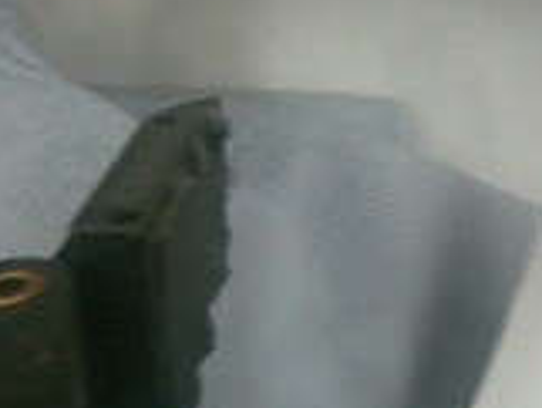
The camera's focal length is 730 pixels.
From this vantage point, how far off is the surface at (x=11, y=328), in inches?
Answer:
2.6
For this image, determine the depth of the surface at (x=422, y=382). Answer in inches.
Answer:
5.9
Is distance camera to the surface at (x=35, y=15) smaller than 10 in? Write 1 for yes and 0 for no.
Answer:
1
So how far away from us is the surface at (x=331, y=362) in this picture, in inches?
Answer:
5.9
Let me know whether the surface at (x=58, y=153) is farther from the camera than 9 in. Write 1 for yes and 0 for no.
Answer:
0
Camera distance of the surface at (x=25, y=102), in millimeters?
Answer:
167
